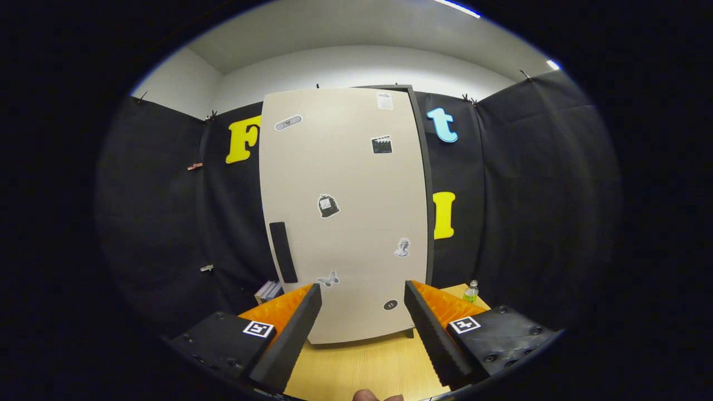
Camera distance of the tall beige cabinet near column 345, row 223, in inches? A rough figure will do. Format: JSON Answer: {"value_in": 15}
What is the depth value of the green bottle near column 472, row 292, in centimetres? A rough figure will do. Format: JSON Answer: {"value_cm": 60}
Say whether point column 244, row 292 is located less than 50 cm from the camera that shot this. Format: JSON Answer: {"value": false}
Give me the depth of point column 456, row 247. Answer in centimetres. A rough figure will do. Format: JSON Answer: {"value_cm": 101}
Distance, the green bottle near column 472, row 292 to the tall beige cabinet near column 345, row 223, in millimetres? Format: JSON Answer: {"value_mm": 681}
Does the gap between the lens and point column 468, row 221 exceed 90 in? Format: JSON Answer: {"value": false}
